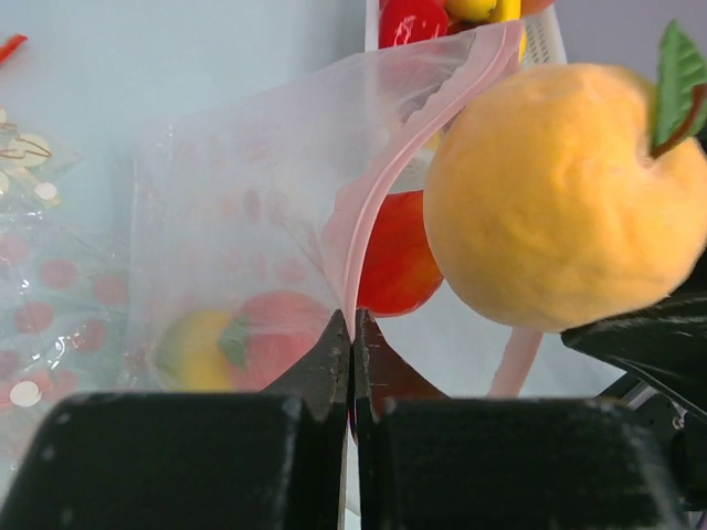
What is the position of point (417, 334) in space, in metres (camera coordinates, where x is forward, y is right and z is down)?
(0.443, 0.062, 0.074)

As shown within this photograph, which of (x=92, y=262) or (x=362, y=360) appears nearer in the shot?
(x=362, y=360)

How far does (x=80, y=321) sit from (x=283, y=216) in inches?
7.08

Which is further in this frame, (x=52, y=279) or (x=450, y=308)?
(x=450, y=308)

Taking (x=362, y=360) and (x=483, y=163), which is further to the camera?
(x=483, y=163)

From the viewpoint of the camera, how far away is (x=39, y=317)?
0.33 m

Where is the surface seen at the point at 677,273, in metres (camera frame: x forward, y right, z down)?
(0.112, 0.084, 0.003)

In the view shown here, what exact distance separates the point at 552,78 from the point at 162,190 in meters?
0.36

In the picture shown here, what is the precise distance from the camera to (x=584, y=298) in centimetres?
11.7

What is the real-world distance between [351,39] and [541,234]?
539mm

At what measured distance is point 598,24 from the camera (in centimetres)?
65.1

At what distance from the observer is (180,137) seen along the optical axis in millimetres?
426

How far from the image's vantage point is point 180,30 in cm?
47.1

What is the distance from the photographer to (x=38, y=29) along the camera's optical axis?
41.0cm

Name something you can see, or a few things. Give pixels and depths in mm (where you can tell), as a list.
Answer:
- yellow-and-pink fruit (222, 343): 333 mm
- zip-top bag (244, 211): 384 mm
- red fruit (392, 260)
- pink-red zipper (376, 211)

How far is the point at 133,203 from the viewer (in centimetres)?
38.5

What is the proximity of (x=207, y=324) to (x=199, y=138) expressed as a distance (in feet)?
0.63

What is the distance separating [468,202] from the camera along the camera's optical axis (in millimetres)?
127
